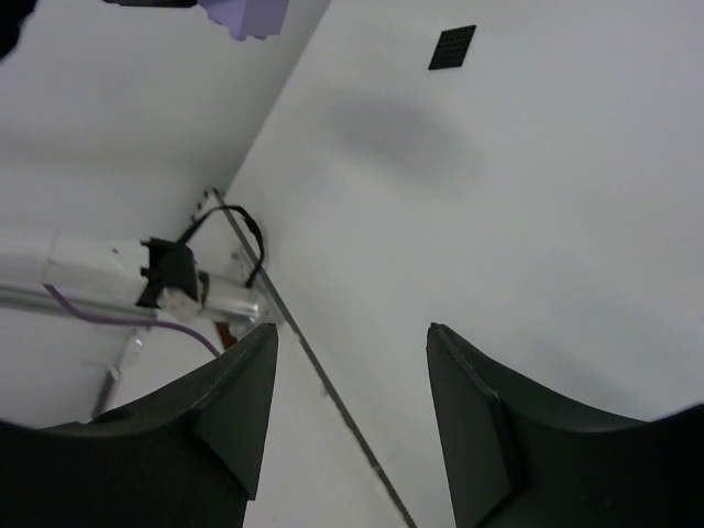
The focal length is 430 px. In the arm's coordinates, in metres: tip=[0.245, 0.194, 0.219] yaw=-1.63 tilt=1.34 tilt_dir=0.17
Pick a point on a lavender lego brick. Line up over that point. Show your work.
Lavender lego brick: at (257, 19)
Spot straight below the gripper: (585, 388)
Gap right in the image: about -0.038 m
Gap up in the image: about 0.164 m
Image right, in the arm's axes = (cos(yaw), sin(yaw)) = (cos(-1.63), sin(-1.63)) = (-0.059, -0.998)
Image up, in the arm's axes = (-sin(yaw), cos(yaw)) = (0.998, -0.059)
Move = gap right * image right + gap up * image up = -0.038 * (-0.059, -0.998) + 0.164 * (0.998, -0.059) = (0.166, 0.028) m
Goal = tip + move = (0.245, 0.194) + (0.166, 0.028) = (0.411, 0.222) m
Length of the move = sqrt(0.166^2 + 0.028^2) = 0.168 m
Already lined up (within 0.02 m)? 0.168 >= 0.02, so no
